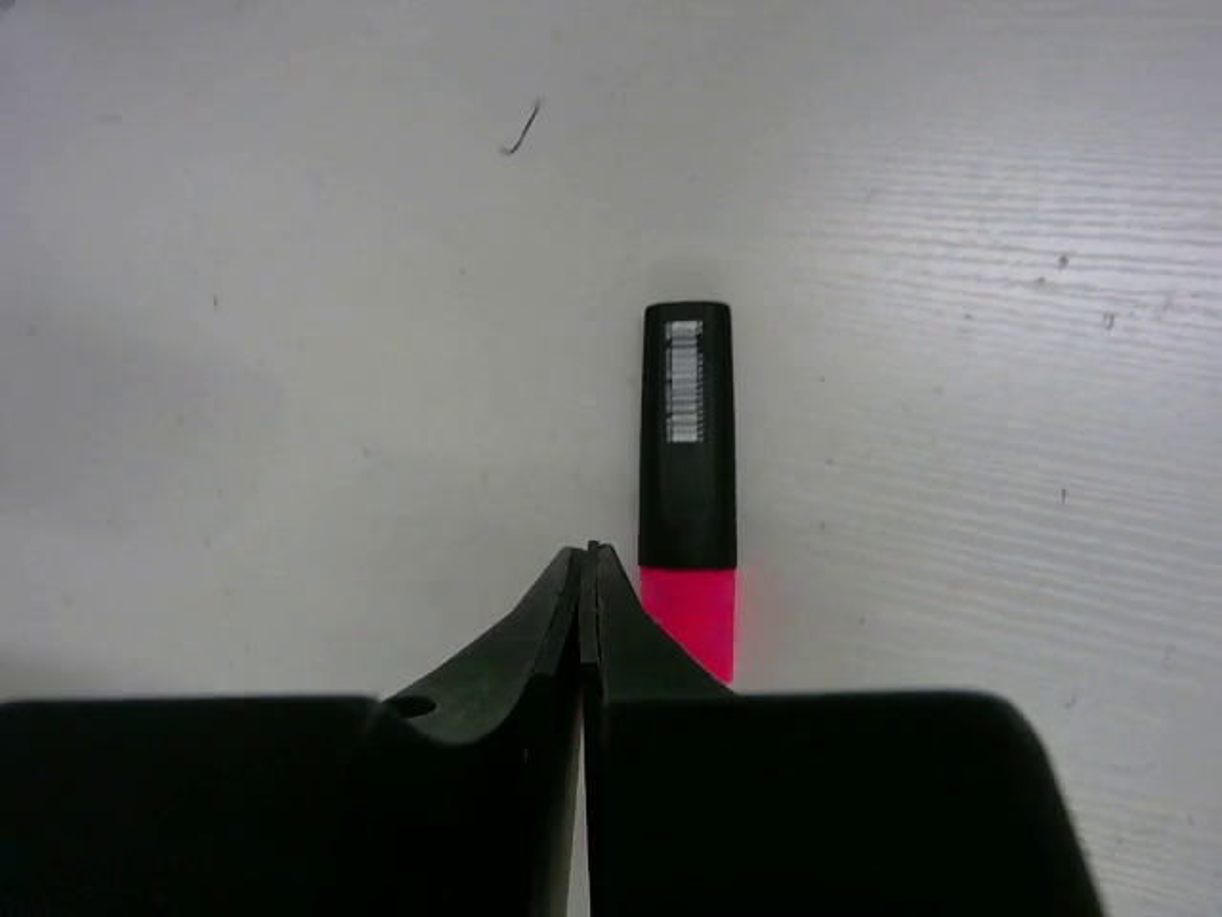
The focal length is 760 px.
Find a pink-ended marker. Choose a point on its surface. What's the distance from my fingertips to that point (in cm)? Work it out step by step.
Where the fingertips would meet: pixel (588, 562), depth ≈ 14.9 cm
Pink-ended marker: pixel (690, 530), depth ≈ 20.3 cm
Ahead = object depth - fingertip depth = 20.3 - 14.9 = 5.4 cm
Right of the fingertips ≈ 2.5 cm
Down from the fingertips ≈ -0.2 cm
Total distance = √(ahead² + right² + down²) = √(5.4² + 2.5² + (-0.2)²) = 6.0 cm
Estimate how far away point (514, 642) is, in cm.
9.4
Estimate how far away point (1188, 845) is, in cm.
18.7
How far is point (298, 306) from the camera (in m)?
0.251
